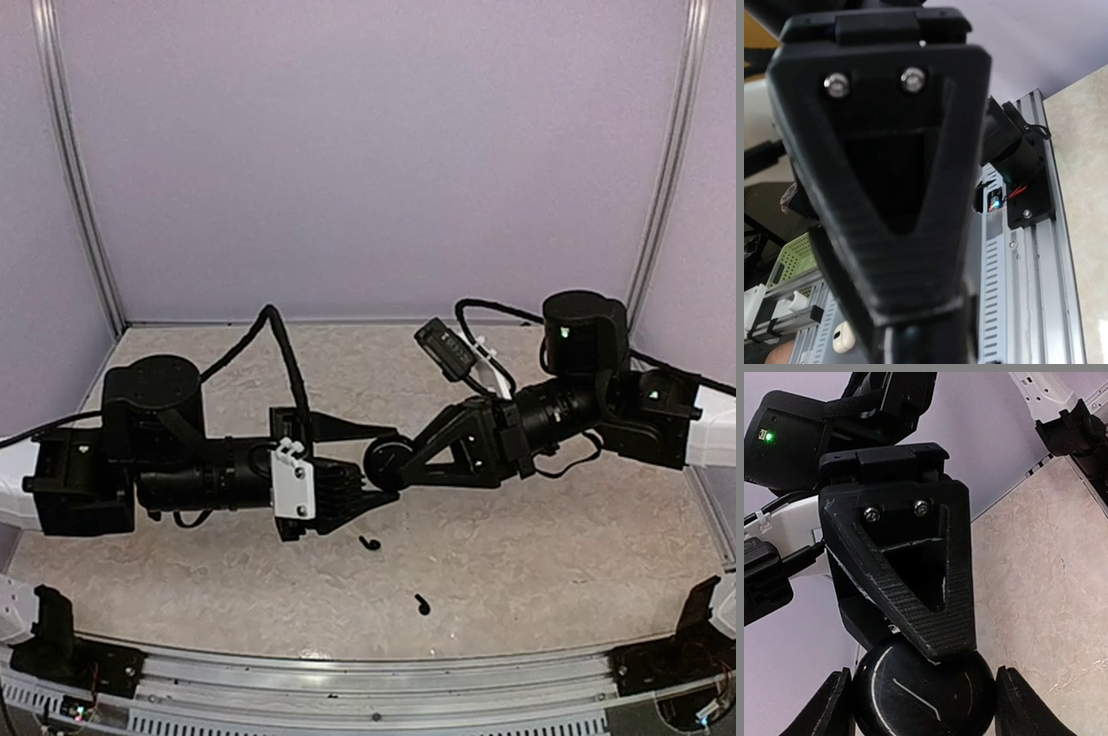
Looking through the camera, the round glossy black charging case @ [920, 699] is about 0.083 meters away.
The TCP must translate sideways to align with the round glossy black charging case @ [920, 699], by 0.001 meters to the left.
